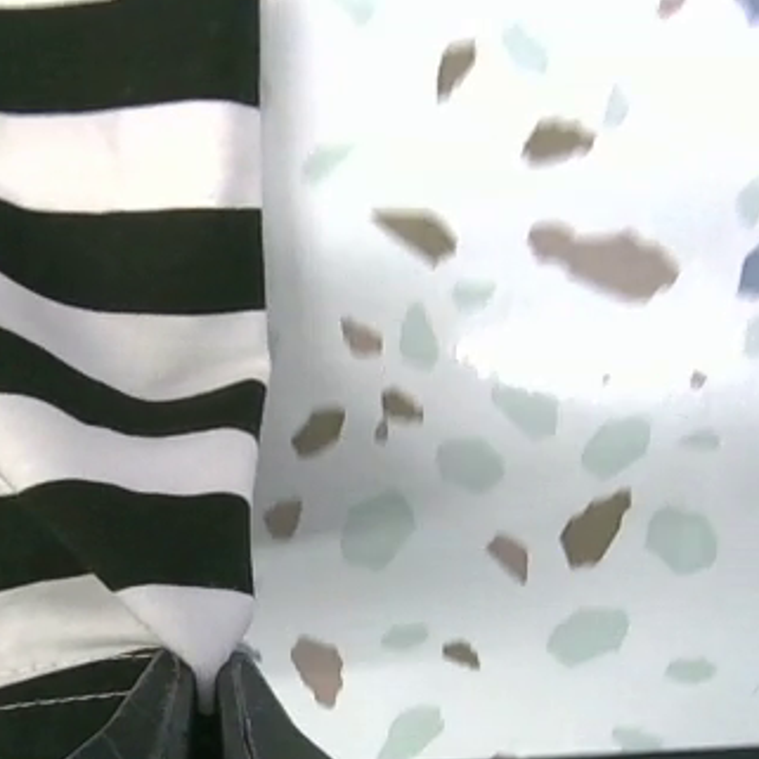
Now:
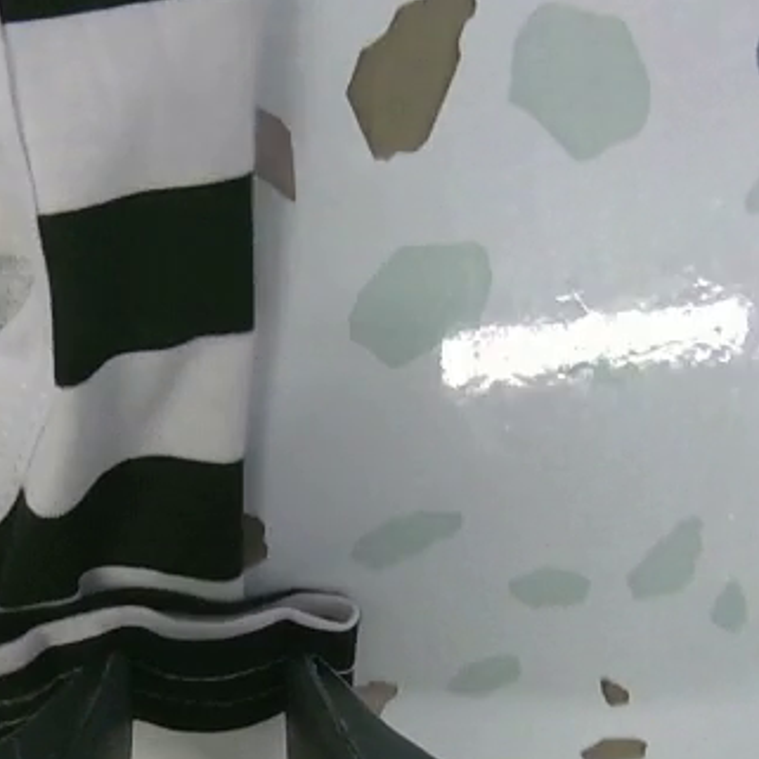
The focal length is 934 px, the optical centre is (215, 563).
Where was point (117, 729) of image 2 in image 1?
on the gripper
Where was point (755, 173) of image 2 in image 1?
out of view
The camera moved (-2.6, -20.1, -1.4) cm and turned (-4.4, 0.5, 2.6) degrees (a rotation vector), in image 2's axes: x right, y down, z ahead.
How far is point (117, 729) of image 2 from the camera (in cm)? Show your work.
Match in image 1: it moves with the camera, so can't triangulate
Estimated depth ~ 12.7 cm
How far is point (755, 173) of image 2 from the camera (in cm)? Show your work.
Match in image 1: out of view, so can't triangulate
Estimated depth ~ 11.2 cm
